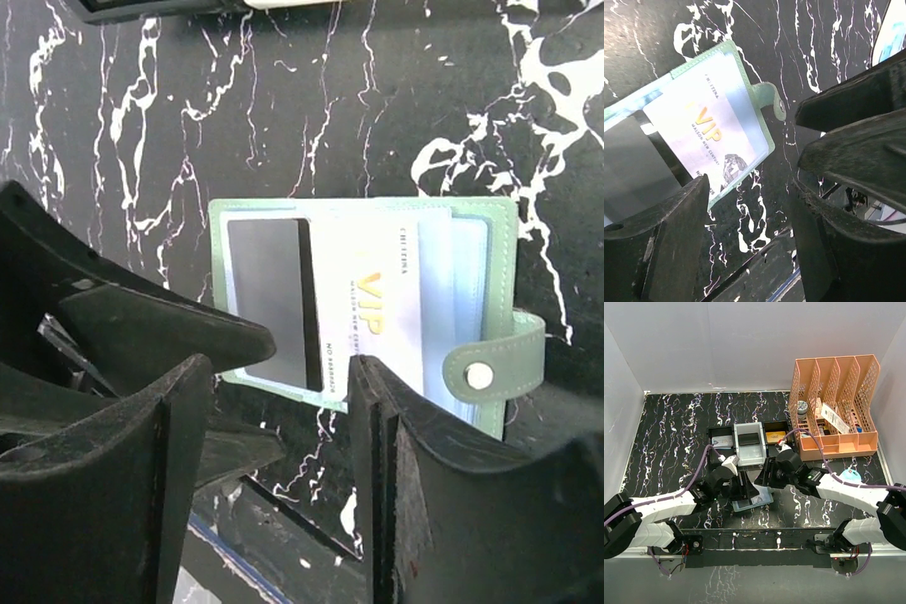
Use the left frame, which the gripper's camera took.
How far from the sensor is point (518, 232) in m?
0.180

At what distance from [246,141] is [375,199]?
8.1cm

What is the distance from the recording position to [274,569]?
0.316 m

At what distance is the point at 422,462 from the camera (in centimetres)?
6.5

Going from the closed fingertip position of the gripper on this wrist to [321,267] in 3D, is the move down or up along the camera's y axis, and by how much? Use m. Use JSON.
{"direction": "up", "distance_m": 0.034}

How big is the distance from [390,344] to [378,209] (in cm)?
5.7

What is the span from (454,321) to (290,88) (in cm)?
12.8

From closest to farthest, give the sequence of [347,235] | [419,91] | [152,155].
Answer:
1. [419,91]
2. [347,235]
3. [152,155]

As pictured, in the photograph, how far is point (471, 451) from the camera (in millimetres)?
72

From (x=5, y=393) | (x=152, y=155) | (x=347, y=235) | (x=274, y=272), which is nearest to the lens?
(x=5, y=393)

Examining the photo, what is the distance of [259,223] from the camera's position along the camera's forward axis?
0.803 ft

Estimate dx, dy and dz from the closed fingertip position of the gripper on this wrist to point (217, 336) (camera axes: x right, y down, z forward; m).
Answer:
(-0.028, -0.004, 0.055)

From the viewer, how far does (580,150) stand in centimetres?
16.1

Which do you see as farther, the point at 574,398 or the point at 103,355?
the point at 103,355

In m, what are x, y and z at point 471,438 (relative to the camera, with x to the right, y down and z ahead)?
(0.028, 0.022, 0.080)

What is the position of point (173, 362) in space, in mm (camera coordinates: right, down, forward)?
(-55, 26, 210)

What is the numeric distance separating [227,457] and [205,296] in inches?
5.70

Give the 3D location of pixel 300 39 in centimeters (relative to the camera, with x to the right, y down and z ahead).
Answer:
(-0.1, -11.6, 21.8)

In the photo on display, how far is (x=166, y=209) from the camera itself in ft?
0.988

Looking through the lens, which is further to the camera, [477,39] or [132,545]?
[477,39]

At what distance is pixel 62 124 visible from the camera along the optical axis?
0.355 meters

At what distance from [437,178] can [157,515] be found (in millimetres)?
156

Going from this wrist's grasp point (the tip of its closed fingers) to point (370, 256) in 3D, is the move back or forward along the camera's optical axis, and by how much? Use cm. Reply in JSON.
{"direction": "forward", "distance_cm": 6.2}

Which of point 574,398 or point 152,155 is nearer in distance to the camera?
point 574,398

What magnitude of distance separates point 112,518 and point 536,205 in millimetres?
165

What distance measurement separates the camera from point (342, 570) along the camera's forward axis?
27.7 centimetres

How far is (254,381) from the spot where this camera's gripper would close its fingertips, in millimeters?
133
